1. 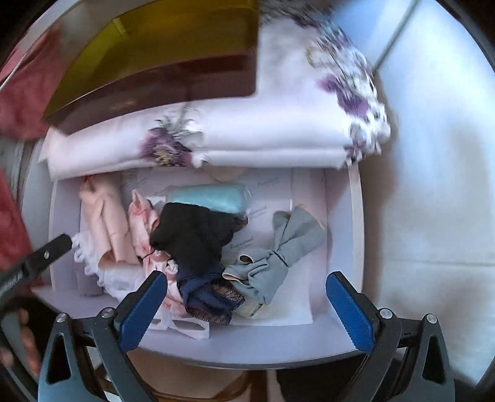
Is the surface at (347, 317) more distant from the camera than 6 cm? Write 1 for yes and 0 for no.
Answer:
1
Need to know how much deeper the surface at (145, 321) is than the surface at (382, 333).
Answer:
Around 2.7 cm, I think.
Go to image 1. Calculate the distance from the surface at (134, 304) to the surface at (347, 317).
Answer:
Around 10.7 cm, point to point.
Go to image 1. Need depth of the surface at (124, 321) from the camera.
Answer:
I'd estimate 6.0 cm.
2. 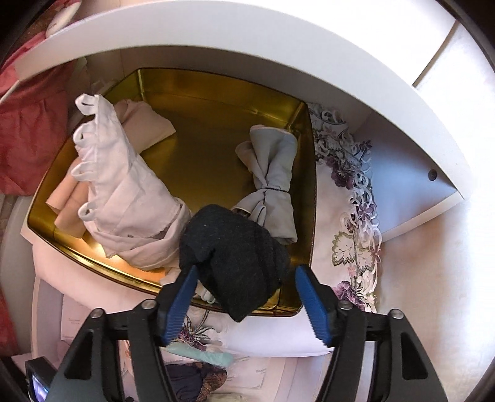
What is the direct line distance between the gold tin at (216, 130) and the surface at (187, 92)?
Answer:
Close to 9.6 cm.
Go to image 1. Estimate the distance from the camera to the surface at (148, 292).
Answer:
Looks like 8.3 cm.
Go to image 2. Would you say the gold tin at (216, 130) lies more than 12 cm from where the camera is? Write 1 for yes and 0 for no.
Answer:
1
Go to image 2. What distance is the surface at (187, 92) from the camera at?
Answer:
Roughly 25.5 cm from the viewpoint.
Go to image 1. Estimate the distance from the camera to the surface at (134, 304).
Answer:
7.2 cm.
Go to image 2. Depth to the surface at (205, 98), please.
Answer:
Its depth is about 26.7 cm.
